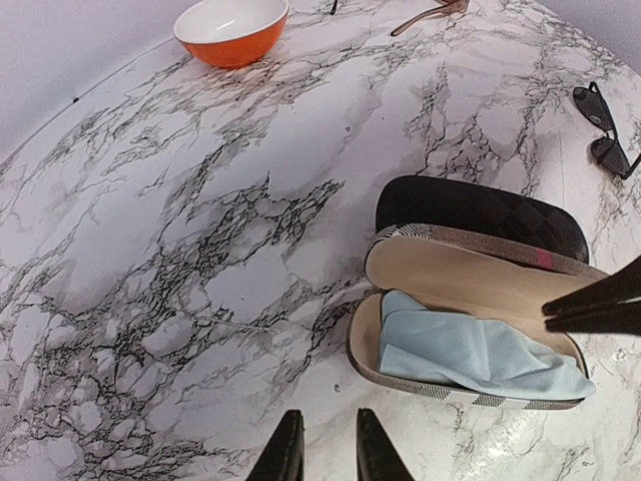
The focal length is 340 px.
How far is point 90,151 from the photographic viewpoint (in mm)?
275

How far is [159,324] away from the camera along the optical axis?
0.683 feet

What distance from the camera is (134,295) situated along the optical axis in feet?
0.709

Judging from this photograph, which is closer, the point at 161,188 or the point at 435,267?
the point at 435,267

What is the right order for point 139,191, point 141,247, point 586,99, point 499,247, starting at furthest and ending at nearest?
point 586,99 → point 139,191 → point 141,247 → point 499,247

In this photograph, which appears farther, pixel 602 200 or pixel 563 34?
pixel 563 34

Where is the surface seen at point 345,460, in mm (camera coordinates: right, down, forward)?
(11, 126, 174)

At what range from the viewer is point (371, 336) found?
183 mm

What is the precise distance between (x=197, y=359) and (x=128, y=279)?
0.273 ft

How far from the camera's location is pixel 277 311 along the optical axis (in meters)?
0.212

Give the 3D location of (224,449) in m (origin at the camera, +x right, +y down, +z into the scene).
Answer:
(-0.062, 0.124, 0.176)

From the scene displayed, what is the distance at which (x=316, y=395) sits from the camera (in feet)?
0.624

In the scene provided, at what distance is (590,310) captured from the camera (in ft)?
0.279

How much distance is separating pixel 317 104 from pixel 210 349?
22.0 centimetres

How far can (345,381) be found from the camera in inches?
7.62

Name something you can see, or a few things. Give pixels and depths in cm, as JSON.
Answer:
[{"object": "shut black case", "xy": [481, 210], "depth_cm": 19.6}, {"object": "blue cloth", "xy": [481, 356], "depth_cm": 17.8}]

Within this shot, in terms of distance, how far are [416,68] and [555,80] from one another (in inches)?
7.37

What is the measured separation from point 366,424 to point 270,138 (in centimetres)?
23.9
